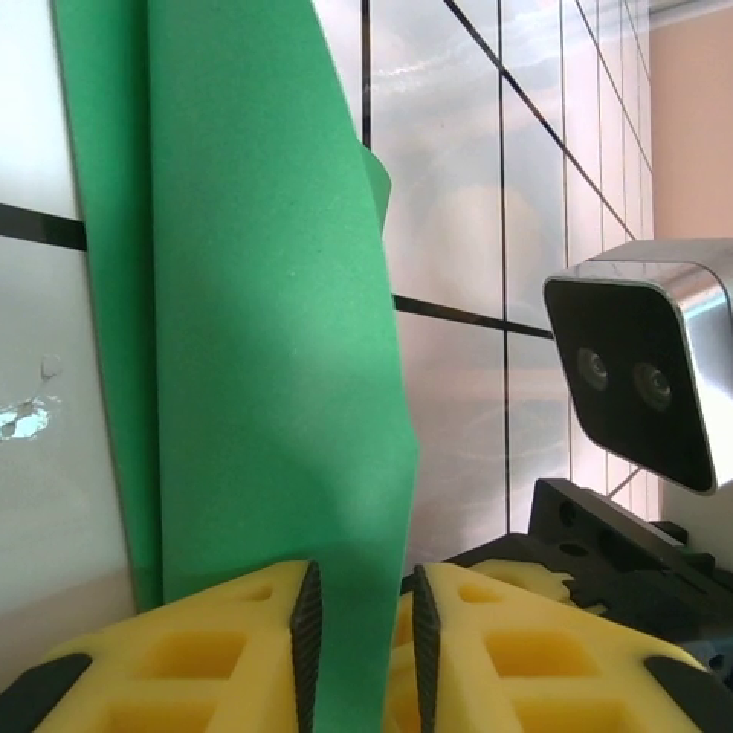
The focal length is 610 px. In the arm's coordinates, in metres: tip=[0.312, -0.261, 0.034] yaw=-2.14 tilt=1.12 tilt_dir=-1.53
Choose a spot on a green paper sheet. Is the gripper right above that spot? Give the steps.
Green paper sheet: pixel (289, 443)
Where the gripper would land: (240, 568)
Offset right in the picture ≈ -0.012 m (measured parallel to the ground, though from here the point appears right of the landing spot)
Offset up in the picture ≈ 0.023 m
Picture right, in the arm's axes = (cos(yaw), sin(yaw)) = (cos(-2.14), sin(-2.14)) = (-0.539, -0.842)
Picture up, in the arm's axes = (-sin(yaw), cos(yaw)) = (0.842, -0.539)
Move = offset right × picture right + offset up × picture up = -0.012 × (-0.539, -0.842) + 0.023 × (0.842, -0.539) = (0.026, -0.002) m
Goal = tip + move = (0.312, -0.261) + (0.026, -0.002) = (0.338, -0.263) m
Distance to move = √(0.026² + (-0.002)²) = 0.026 m
Lined up (within 0.02 m)? 0.026 ≥ 0.02, so no
